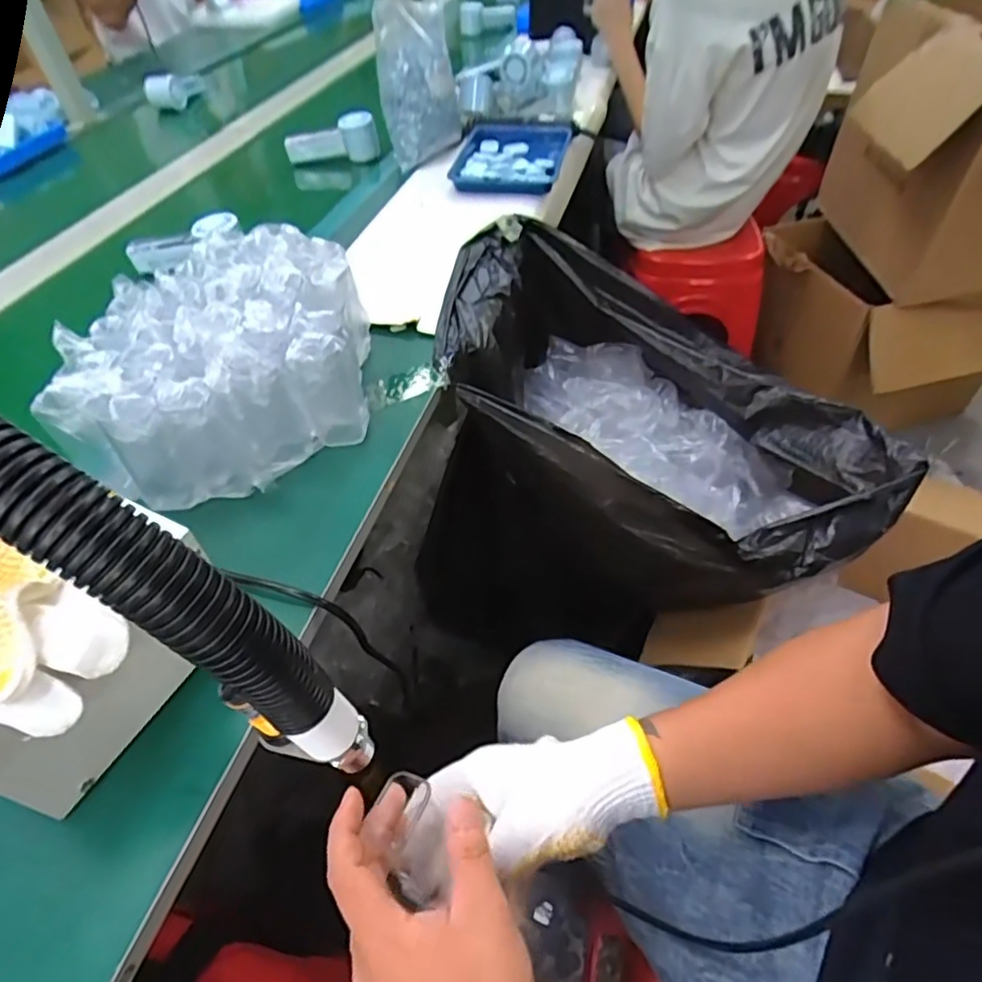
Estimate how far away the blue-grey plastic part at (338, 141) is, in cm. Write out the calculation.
Opposite edges: (285, 149), (378, 134)
Real size ≈ 16.5 cm
Size in the image = √((378 − 285)² + (149 − 134)²) = 94 px
Focal length ≈ 600 px
Distance = focal length × real size ÷ size in the image = 600 × 16.5 ÷ 94 = 105.3 cm
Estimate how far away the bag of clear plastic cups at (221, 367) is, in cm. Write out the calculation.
Opposite edges: (30, 406), (368, 406)
Real size ≈ 32.6 cm
Size in the image = 368 − 30 = 338 px
Distance = focal length × real size ÷ size in the image = 600 × 32.6 ÷ 338 = 57.9 cm
